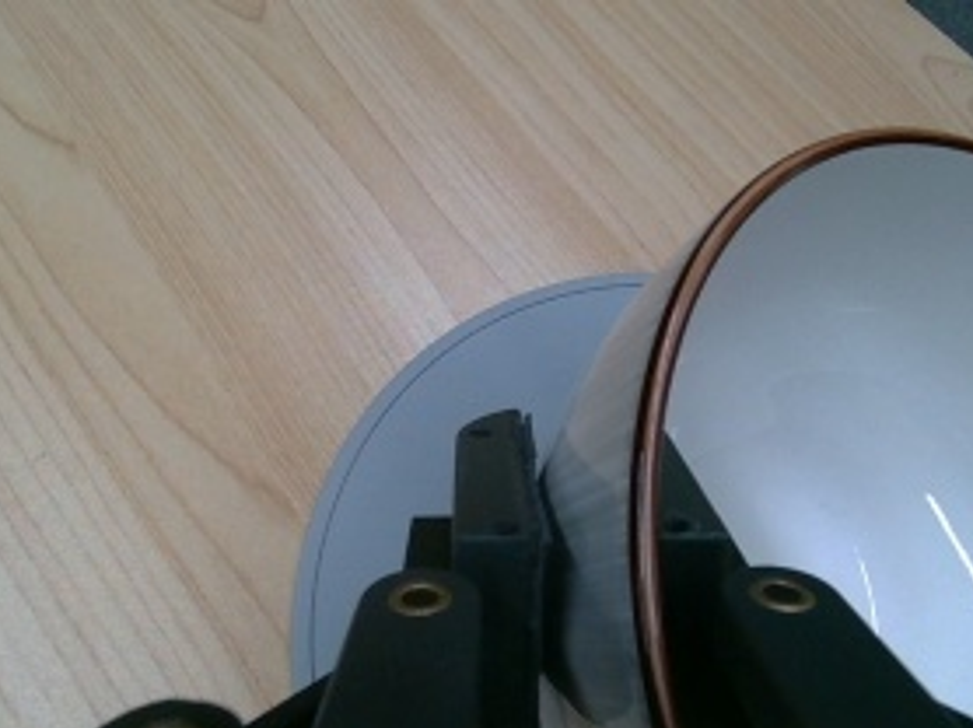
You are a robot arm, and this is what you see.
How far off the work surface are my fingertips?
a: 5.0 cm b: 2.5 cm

a

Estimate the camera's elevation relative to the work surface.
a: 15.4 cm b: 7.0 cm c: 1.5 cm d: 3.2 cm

a

